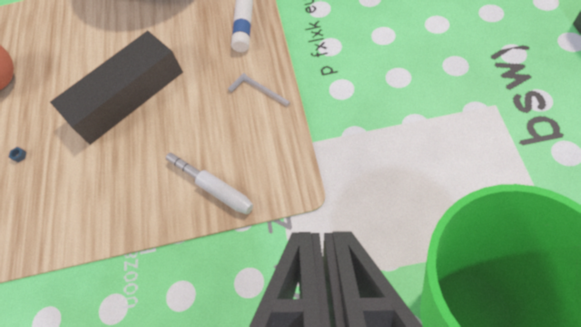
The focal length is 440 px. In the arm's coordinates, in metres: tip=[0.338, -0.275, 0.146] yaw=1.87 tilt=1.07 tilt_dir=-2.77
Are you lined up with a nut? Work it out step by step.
Nut: at (15, 152)
Spot straight below the gripper: (336, 324)
Error right in the image: about -0.220 m
Error up in the image: about 0.124 m
Image right, in the arm's axes = (cos(yaw), sin(yaw)) = (cos(1.87), sin(1.87)) = (-0.295, 0.956)
Image up, in the arm's axes = (-sin(yaw), cos(yaw)) = (-0.956, -0.295)
Move = error right * image right + error up * image up = -0.220 * (-0.295, 0.956) + 0.124 * (-0.956, -0.295) = (-0.054, -0.247) m
Target = tip + move = (0.338, -0.275) + (-0.054, -0.247) = (0.284, -0.522) m
Distance to move = sqrt((-0.054)^2 + (-0.247)^2) = 0.253 m
Lined up (within 0.02 m)? 0.253 >= 0.02, so no
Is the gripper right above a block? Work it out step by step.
Block: at (117, 87)
Spot straight below the gripper: (336, 324)
Error right in the image: about -0.139 m
Error up in the image: about 0.156 m
Image right, in the arm's axes = (cos(yaw), sin(yaw)) = (cos(1.87), sin(1.87)) = (-0.295, 0.956)
Image up, in the arm's axes = (-sin(yaw), cos(yaw)) = (-0.956, -0.295)
Move = error right * image right + error up * image up = -0.139 * (-0.295, 0.956) + 0.156 * (-0.956, -0.295) = (-0.108, -0.179) m
Target = tip + move = (0.338, -0.275) + (-0.108, -0.179) = (0.230, -0.454) m
Distance to move = sqrt((-0.108)^2 + (-0.179)^2) = 0.209 m
Lined up (within 0.02 m)? 0.209 >= 0.02, so no
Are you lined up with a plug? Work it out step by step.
Plug: at (213, 185)
Spot straight below the gripper: (336, 324)
Error right in the image: about -0.070 m
Error up in the image: about 0.082 m
Image right, in the arm's axes = (cos(yaw), sin(yaw)) = (cos(1.87), sin(1.87)) = (-0.295, 0.956)
Image up, in the arm's axes = (-sin(yaw), cos(yaw)) = (-0.956, -0.295)
Move = error right * image right + error up * image up = -0.070 * (-0.295, 0.956) + 0.082 * (-0.956, -0.295) = (-0.058, -0.091) m
Target = tip + move = (0.338, -0.275) + (-0.058, -0.091) = (0.280, -0.366) m
Distance to move = sqrt((-0.058)^2 + (-0.091)^2) = 0.108 m
Lined up (within 0.02 m)? 0.108 >= 0.02, so no
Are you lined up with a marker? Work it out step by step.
Marker: at (241, 25)
Spot straight below the gripper: (336, 324)
Error right in the image: about -0.056 m
Error up in the image: about 0.213 m
Image right, in the arm's axes = (cos(yaw), sin(yaw)) = (cos(1.87), sin(1.87)) = (-0.295, 0.956)
Image up, in the arm's axes = (-sin(yaw), cos(yaw)) = (-0.956, -0.295)
Move = error right * image right + error up * image up = -0.056 * (-0.295, 0.956) + 0.213 * (-0.956, -0.295) = (-0.187, -0.116) m
Target = tip + move = (0.338, -0.275) + (-0.187, -0.116) = (0.151, -0.391) m
Distance to move = sqrt((-0.187)^2 + (-0.116)^2) = 0.220 m
Lined up (within 0.02 m)? 0.220 >= 0.02, so no
